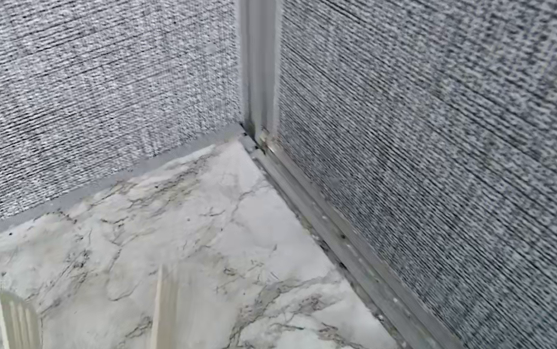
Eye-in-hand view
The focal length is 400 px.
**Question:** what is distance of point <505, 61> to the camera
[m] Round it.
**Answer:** 0.28 m.

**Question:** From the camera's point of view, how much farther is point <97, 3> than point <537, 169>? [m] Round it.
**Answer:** 0.09 m.

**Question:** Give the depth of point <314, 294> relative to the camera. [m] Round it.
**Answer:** 0.38 m.

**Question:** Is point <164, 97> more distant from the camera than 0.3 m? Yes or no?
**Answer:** Yes.

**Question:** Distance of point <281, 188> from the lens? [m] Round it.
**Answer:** 0.47 m.

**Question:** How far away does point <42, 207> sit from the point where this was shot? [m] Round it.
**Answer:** 0.43 m.

